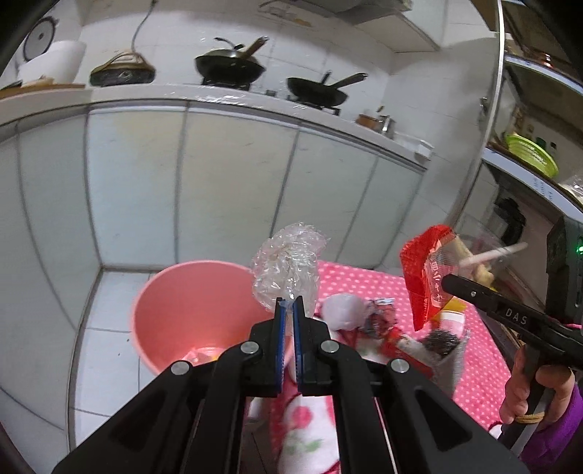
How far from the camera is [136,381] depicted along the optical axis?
485 millimetres

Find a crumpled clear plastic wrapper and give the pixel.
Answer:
(287, 263)

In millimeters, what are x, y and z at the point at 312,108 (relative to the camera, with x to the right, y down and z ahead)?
(80, -489, 681)

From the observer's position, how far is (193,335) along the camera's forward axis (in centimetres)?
39.5

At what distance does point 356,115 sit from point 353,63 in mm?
385

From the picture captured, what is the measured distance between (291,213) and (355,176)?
12.89 inches

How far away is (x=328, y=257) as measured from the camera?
3.792 ft

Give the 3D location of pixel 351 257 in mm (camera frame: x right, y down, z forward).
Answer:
(344, 56, 1220)

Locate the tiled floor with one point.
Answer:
(106,350)

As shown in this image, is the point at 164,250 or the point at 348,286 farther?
the point at 164,250

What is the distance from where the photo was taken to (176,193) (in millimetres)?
711

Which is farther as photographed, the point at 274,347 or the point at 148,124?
the point at 148,124

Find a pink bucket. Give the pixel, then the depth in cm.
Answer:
(153, 291), 27.9 cm

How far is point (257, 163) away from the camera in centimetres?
75.3

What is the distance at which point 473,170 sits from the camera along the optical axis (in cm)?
47.7

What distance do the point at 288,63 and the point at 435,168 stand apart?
1.015 m

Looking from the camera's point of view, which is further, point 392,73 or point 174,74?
point 392,73

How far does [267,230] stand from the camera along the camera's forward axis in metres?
0.935

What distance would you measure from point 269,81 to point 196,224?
91.1 cm

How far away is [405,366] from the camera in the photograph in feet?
0.211
